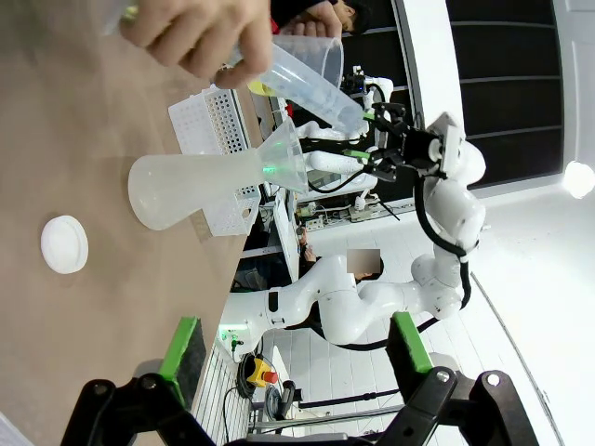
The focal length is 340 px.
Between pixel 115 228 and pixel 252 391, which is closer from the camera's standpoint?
pixel 115 228

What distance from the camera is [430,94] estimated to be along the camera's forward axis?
12.835ft

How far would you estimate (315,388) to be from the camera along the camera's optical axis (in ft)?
9.492

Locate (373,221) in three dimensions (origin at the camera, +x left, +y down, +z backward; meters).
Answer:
(-1.200, -0.118, -5.143)

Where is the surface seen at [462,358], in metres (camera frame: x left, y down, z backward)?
(-1.532, 1.188, -2.683)

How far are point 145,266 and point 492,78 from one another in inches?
195.30

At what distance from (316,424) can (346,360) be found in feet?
7.529

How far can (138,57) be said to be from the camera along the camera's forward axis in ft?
1.456

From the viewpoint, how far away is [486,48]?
357.4 cm

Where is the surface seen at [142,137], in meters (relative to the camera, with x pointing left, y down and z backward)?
(0.222, -0.132, -0.441)

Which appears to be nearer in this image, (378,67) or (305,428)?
(305,428)

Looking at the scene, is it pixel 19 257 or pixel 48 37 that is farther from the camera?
pixel 48 37

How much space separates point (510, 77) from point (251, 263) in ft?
14.192

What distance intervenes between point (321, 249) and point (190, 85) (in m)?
4.235

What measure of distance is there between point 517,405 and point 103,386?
0.414 feet

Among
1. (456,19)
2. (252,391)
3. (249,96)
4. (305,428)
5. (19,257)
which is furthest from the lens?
(456,19)

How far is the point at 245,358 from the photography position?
0.981 m

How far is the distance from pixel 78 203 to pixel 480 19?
4924 millimetres

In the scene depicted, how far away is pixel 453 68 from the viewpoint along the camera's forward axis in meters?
3.706

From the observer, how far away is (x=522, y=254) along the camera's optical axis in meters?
3.495

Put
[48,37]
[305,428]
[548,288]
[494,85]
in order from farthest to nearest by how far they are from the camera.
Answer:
[494,85] > [548,288] > [305,428] > [48,37]

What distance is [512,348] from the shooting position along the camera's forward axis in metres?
2.546

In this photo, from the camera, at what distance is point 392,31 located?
12.184 ft
